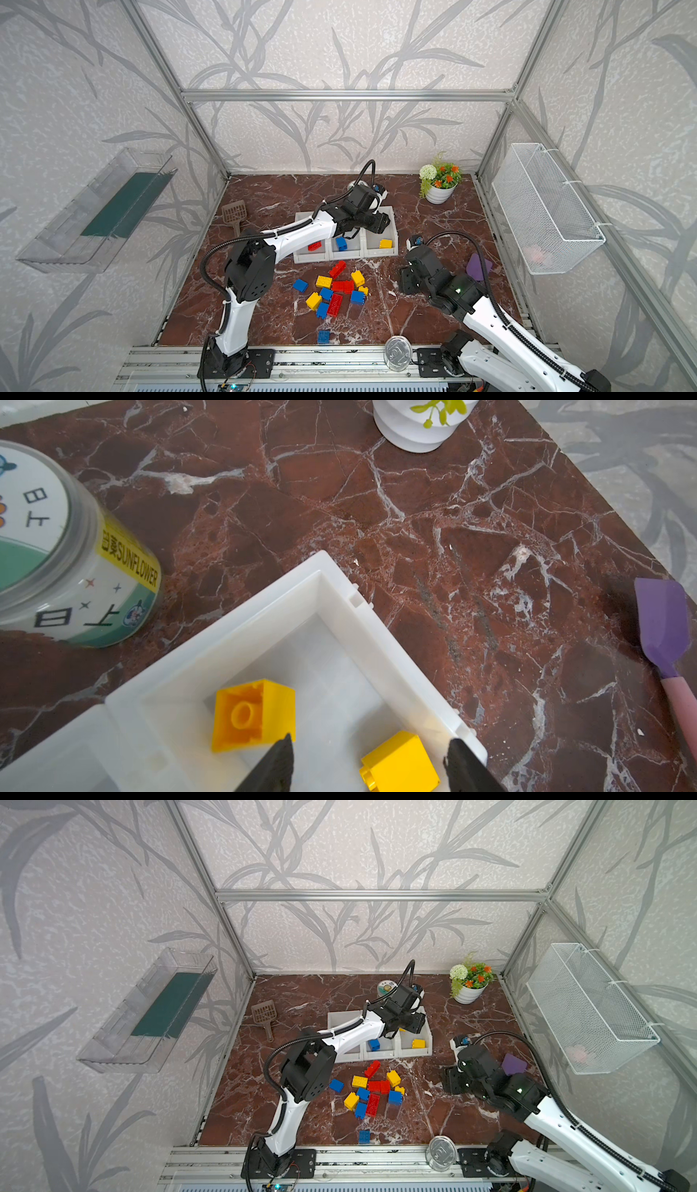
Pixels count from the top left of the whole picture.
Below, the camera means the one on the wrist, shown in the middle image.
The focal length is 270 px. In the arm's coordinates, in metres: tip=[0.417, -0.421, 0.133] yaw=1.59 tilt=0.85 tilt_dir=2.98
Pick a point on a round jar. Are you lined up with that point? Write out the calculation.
Round jar: pixel (55, 553)
Where the gripper would land, going straight down: (336, 732)
Error right in the image ~ -0.139 m
Error up in the image ~ 0.078 m
Image right, in the arm's axes = (cos(yaw), sin(yaw)) = (cos(1.59), sin(1.59)) = (-0.019, 1.000)
Image up, in the arm's axes = (-sin(yaw), cos(yaw)) = (-1.000, -0.019)
Move = error right * image right + error up * image up = -0.139 * (-0.019, 1.000) + 0.078 * (-1.000, -0.019) = (-0.075, -0.140) m
New position = tip + move = (0.417, -0.421) + (-0.075, -0.140) = (0.342, -0.561) m
Length of the move = sqrt((-0.075)**2 + (-0.140)**2) = 0.159 m
Lined up (within 0.02 m)? 0.159 >= 0.02, so no
